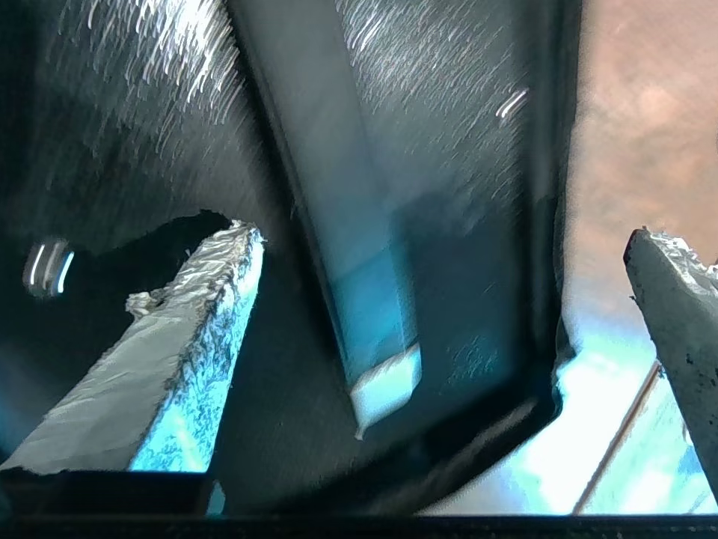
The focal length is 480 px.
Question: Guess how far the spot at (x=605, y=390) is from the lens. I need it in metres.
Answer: About 0.589 metres.

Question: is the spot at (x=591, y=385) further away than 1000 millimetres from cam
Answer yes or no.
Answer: no

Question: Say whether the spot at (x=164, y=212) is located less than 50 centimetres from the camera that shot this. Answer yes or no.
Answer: yes

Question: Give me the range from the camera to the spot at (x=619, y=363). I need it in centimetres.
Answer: Close to 57.6 centimetres.

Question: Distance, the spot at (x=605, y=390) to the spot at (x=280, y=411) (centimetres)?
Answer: It comes to 44.0 centimetres.

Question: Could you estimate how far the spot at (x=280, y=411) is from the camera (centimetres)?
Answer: I'd say 36.1 centimetres.

